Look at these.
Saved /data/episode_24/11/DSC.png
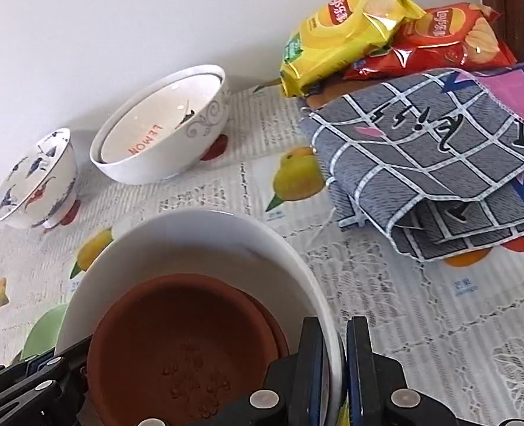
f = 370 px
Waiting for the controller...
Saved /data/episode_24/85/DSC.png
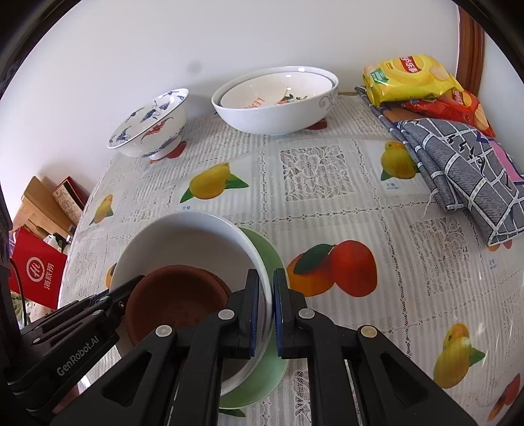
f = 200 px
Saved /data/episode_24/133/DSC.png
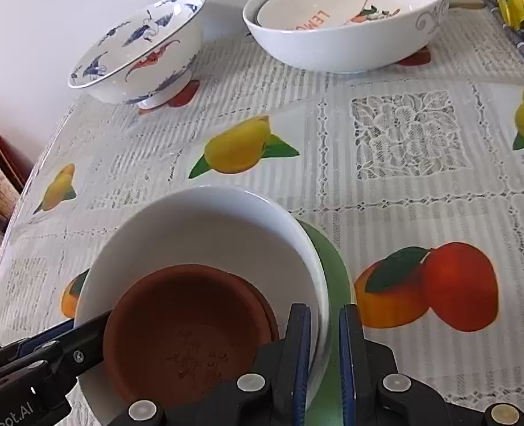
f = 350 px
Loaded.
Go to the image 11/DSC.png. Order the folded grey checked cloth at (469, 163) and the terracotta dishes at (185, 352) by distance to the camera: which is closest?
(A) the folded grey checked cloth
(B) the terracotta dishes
B
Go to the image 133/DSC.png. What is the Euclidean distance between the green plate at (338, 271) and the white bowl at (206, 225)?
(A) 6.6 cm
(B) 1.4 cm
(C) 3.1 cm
A
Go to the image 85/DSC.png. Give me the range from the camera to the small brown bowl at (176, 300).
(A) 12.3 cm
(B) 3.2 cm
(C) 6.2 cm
A
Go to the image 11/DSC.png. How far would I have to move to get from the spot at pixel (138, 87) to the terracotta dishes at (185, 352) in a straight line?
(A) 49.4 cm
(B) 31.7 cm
A
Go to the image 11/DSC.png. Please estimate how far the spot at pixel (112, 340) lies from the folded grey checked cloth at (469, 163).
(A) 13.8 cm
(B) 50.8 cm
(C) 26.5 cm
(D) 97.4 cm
C
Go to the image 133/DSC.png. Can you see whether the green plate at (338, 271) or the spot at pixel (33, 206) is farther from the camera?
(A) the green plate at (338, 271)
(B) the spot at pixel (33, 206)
B
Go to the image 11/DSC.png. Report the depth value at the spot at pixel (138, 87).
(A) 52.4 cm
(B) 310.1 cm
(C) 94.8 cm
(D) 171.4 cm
A
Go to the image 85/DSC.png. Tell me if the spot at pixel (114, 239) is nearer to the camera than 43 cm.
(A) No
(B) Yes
B
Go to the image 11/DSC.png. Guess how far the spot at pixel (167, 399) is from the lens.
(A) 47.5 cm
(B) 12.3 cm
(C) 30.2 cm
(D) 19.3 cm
B
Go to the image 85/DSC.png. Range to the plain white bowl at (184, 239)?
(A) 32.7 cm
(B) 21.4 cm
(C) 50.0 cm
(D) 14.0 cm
D
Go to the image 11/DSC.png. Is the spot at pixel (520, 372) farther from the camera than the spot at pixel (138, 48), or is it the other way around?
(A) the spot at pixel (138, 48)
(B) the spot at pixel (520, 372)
A
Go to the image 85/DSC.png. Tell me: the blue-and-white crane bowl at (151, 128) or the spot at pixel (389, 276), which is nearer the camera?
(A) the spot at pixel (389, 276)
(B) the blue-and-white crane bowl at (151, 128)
A
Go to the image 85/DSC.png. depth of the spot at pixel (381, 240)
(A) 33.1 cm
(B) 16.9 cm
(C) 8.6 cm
B
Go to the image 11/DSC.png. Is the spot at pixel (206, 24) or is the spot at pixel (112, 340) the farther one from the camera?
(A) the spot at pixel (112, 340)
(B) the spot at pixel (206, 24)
B
